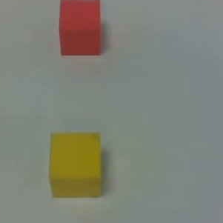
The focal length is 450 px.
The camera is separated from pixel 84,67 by 455 mm.
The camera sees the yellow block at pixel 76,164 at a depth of 349 mm.
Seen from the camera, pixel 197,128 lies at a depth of 419 mm.
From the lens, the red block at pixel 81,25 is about 430 mm away.
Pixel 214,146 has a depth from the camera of 408 mm.
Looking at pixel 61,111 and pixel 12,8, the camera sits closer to pixel 61,111.
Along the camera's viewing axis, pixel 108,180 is 384 mm out.
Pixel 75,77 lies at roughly 446 mm from the camera.
